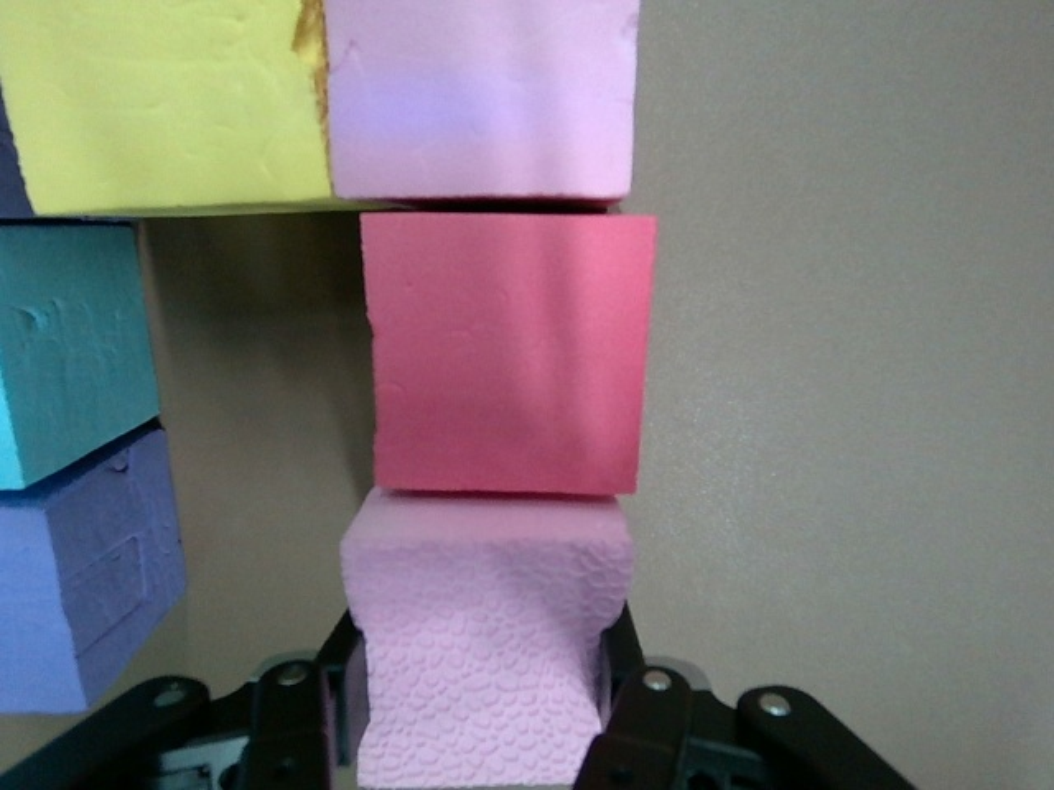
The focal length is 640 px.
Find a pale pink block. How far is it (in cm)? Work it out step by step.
Location: (485, 599)
Edge pixels: (366, 638), (598, 638)
Span in the image = 598 − 366 = 232 px
Actual span ≈ 4.9 cm
Distance = focal length × actual span ÷ span in the image = 640 × 4.9 ÷ 232 = 13.5 cm
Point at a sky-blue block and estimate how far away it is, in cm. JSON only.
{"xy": [78, 385], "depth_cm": 16.2}
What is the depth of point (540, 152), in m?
0.12
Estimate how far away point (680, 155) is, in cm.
17.4
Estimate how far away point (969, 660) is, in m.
0.21
